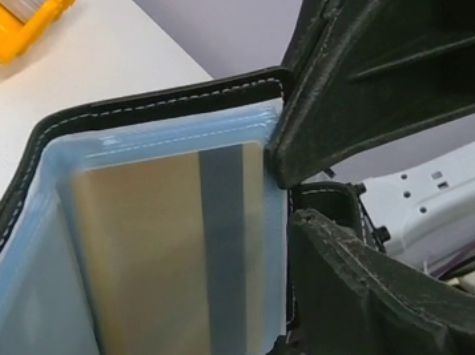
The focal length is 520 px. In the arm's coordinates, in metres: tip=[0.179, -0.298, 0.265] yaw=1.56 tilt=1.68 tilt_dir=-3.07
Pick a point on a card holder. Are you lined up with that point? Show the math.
Card holder: pixel (139, 273)
Going straight down, the gripper lands at: (166, 222)
Error right in the image ≈ -0.001 m
Error up in the image ≈ -0.011 m
Image right, in the arm's axes = (cos(yaw), sin(yaw)) = (cos(1.56), sin(1.56)) = (0.011, 1.000)
Image up, in the arm's axes = (-sin(yaw), cos(yaw)) = (-1.000, 0.011)
Move = error right × image right + error up × image up = -0.001 × (0.011, 1.000) + (-0.011) × (-1.000, 0.011) = (0.011, -0.001) m
Goal = tip + move = (0.179, -0.298) + (0.011, -0.001) = (0.190, -0.299) m
Length of the move = √(0.011² + (-0.001)²) = 0.011 m
Lined up (within 0.02 m)? 0.011 < 0.02, so yes
